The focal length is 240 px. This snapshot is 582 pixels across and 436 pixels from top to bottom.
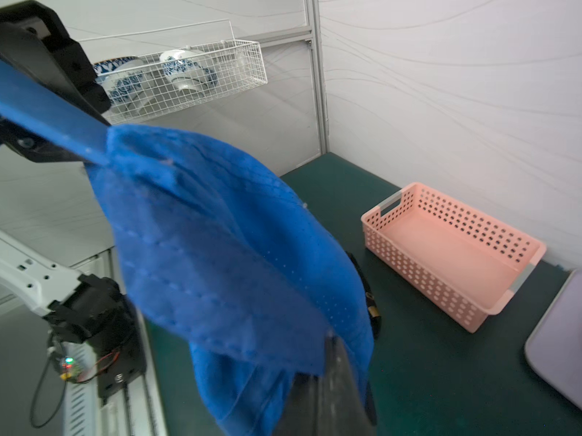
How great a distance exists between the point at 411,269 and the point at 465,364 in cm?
16.7

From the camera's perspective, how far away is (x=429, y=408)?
0.350 meters

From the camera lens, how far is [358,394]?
64 millimetres

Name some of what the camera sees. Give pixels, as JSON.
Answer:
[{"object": "soft perforated crown", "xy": [309, 263]}]

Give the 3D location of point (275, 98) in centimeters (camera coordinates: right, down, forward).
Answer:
(-4.6, -35.8, 79.0)

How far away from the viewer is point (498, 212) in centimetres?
53.9

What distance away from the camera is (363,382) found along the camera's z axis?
9.8cm

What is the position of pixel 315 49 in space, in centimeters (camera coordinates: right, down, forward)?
(8.2, -50.2, 76.9)

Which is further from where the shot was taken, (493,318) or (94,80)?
(493,318)

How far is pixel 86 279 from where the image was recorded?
45.1 cm

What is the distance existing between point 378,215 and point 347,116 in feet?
1.376

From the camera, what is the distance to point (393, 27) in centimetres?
56.1

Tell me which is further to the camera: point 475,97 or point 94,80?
point 475,97

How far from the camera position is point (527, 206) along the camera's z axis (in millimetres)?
483

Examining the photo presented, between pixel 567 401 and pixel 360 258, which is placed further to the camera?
pixel 360 258

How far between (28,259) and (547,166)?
0.906 m

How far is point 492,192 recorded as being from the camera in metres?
0.531

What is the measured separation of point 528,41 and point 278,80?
1.999ft
